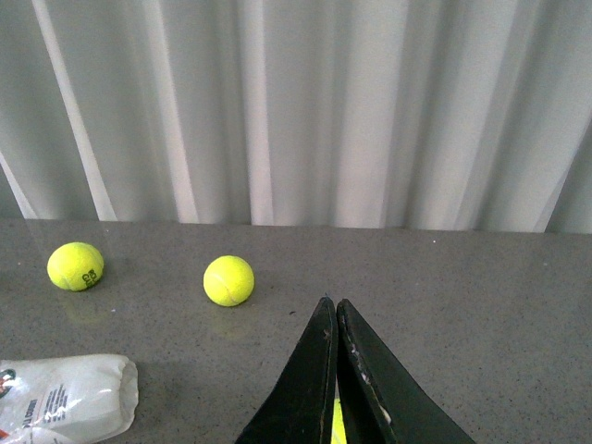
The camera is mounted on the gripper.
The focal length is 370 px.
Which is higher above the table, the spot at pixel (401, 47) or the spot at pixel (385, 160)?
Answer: It's the spot at pixel (401, 47).
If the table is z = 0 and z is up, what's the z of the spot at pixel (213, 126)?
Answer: It's 7.4 inches up.
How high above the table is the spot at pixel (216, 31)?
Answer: It's 13.1 inches up.
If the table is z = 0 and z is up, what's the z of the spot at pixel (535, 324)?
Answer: It's 0.0 inches up.
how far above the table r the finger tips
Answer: The drop is 11.3 inches.
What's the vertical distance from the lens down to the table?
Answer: The camera is at 14.0 inches.
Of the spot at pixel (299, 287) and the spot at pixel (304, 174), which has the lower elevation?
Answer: The spot at pixel (299, 287) is lower.
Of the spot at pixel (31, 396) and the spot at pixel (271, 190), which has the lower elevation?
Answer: The spot at pixel (31, 396) is lower.
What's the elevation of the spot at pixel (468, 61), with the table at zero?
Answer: It's 11.8 inches up.
